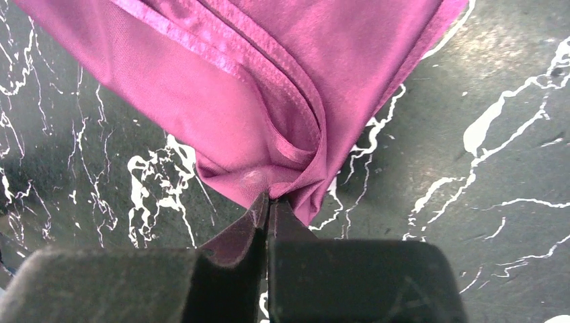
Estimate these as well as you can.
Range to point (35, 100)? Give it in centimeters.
About 23.8 cm.
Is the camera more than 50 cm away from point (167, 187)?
No.
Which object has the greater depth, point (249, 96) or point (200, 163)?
Point (200, 163).
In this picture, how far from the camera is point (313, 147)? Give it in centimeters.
About 16.1 cm.
